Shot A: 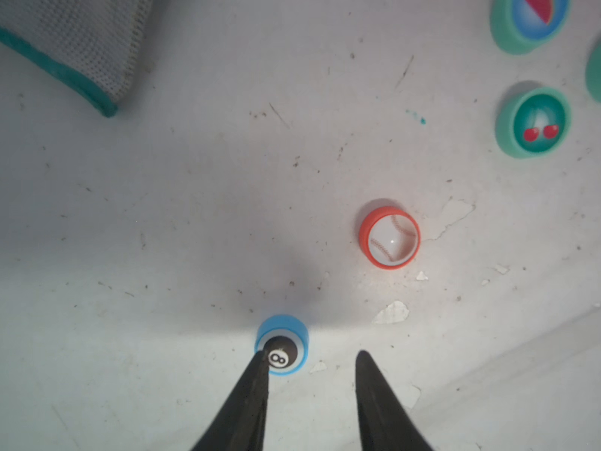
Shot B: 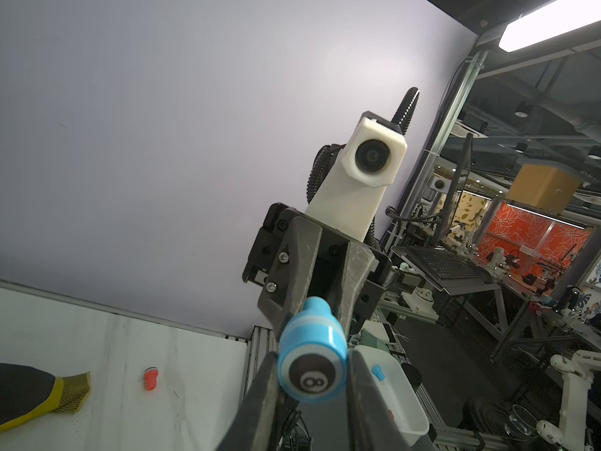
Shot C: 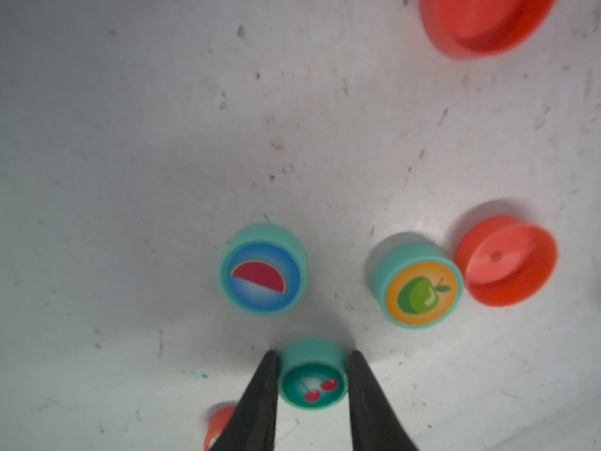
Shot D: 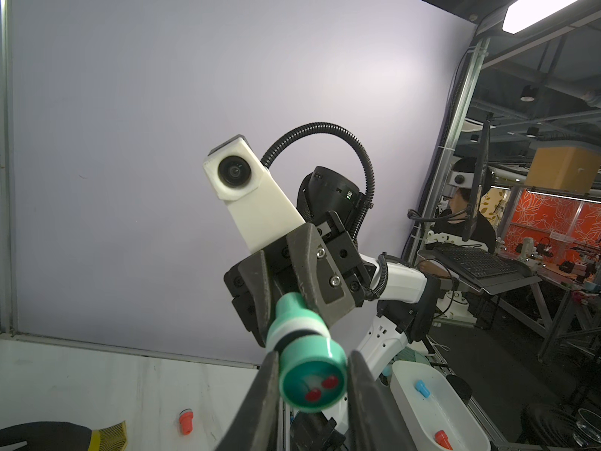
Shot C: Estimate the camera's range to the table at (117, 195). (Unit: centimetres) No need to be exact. 8
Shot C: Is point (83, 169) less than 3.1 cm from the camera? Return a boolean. False
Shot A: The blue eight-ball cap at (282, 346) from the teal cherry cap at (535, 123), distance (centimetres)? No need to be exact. 14
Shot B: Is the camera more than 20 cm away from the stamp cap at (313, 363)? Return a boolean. False
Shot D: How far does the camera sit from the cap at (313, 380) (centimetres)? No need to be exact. 9
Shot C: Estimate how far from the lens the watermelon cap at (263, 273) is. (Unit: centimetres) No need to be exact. 7
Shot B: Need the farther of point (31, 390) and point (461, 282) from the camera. point (461, 282)
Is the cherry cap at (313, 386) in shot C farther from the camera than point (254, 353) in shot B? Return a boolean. False
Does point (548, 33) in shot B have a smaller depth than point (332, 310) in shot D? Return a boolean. False
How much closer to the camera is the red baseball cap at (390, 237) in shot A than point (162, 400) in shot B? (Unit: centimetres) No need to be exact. 43
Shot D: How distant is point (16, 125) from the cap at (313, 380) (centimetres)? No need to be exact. 85
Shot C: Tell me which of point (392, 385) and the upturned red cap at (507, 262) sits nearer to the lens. upturned red cap at (507, 262)
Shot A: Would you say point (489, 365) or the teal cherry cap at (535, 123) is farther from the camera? point (489, 365)
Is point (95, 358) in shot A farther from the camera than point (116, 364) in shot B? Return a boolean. False
